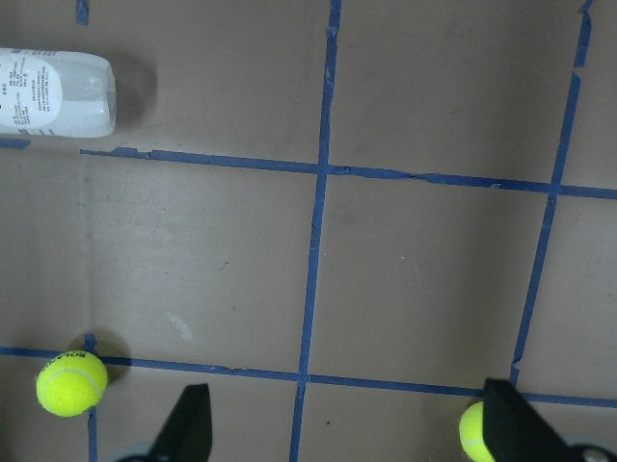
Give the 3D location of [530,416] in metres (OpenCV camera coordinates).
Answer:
(0.059, 0.051, 0.120)

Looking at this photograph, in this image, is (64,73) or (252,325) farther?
(252,325)

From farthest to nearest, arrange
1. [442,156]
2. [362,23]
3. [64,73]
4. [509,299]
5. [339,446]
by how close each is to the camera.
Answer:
1. [339,446]
2. [509,299]
3. [442,156]
4. [362,23]
5. [64,73]

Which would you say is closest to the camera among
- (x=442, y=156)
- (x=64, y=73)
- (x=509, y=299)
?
(x=64, y=73)

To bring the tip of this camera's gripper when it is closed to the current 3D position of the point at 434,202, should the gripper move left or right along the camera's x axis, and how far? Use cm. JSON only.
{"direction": "right", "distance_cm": 11.3}

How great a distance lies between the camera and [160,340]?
1.658 feet

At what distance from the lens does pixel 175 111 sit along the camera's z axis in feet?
1.465

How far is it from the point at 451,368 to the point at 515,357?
7.2cm

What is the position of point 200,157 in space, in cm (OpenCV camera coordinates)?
(-11.7, -7.2, 45.6)

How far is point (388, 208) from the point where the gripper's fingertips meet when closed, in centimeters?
32.1

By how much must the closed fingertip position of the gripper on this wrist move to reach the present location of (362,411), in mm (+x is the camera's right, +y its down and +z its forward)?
(45, 155, 361)

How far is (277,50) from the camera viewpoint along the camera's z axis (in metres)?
0.430

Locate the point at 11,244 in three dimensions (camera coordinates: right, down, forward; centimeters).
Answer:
(-33.1, 1.9, 48.4)

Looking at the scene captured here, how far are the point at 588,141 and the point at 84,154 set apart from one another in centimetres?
51.1

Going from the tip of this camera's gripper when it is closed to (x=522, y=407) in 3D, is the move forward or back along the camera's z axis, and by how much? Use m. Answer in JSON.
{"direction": "back", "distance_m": 0.035}

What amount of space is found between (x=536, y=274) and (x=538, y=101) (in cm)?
18.0

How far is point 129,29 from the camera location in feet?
1.411

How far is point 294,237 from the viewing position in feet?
1.552

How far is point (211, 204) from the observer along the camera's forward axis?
0.467 meters

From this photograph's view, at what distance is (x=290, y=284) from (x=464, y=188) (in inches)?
8.21

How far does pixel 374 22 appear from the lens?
0.422m

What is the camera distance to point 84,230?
0.478 meters

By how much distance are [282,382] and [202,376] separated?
0.093m

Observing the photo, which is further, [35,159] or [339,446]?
[339,446]

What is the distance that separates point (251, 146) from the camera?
452mm

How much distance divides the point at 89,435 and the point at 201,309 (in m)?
0.222
